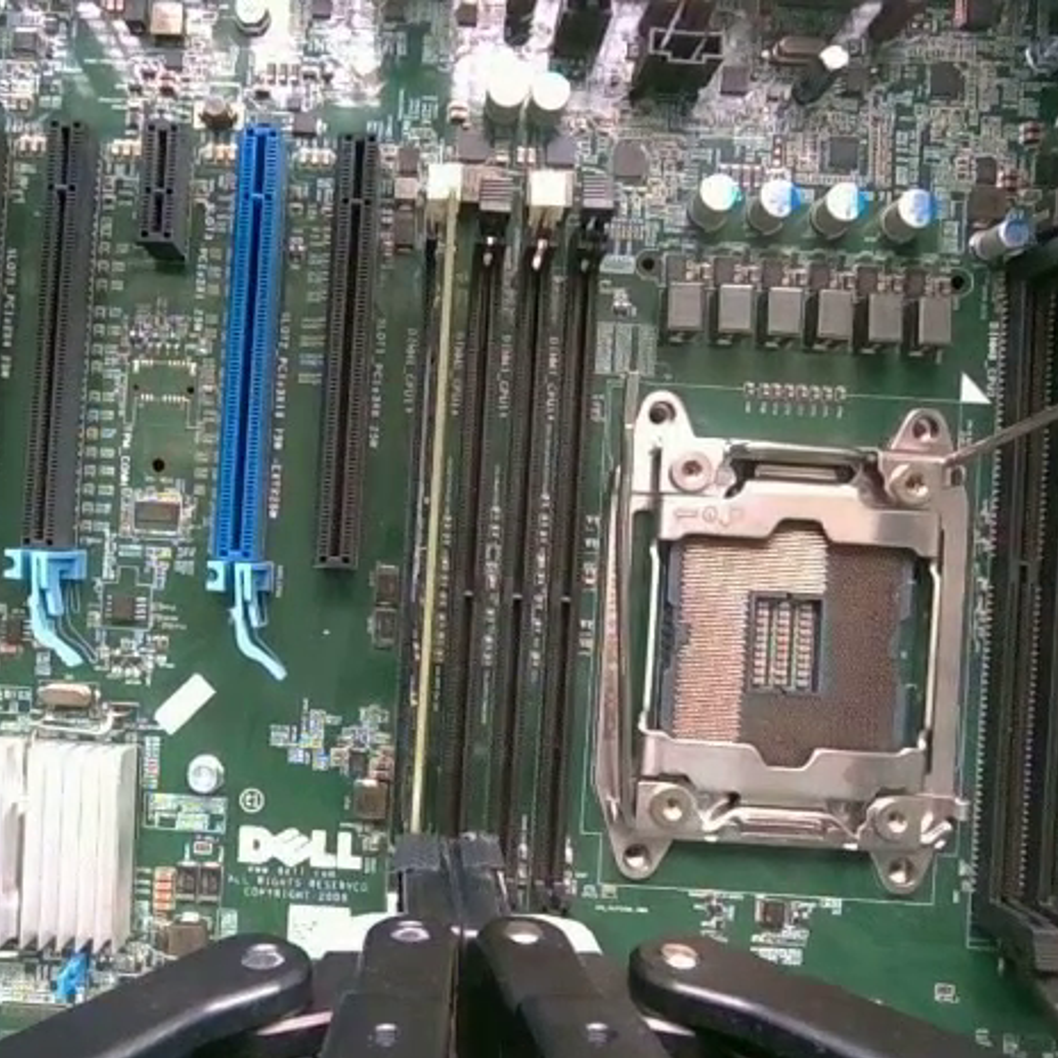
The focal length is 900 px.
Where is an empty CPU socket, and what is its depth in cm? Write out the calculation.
Location: (783, 644)
Edge pixels: (776, 844), (800, 446)
Apparent size = √((800 - 776)² + (844 - 446)²) = 399 px
Real size ≈ 8.3 cm
Distance from the camera = focal length · real size / apparent size = 900 · 8.3 / 399 = 18.7 cm
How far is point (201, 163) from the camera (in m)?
0.194
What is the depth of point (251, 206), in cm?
18.4
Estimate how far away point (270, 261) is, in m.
0.186
